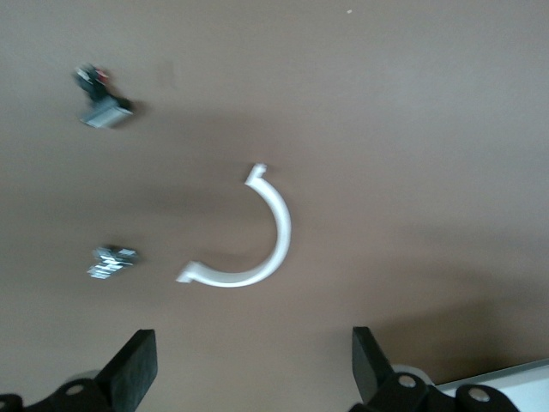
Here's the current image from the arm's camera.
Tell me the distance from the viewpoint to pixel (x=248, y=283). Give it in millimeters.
around 467 mm
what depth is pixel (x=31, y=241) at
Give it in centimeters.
around 46.9 cm
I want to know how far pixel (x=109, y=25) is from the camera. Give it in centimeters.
around 37.3 cm
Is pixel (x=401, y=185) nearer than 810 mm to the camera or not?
yes
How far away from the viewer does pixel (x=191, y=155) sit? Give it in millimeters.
around 417 mm
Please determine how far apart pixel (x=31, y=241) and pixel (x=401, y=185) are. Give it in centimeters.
around 51.5 cm
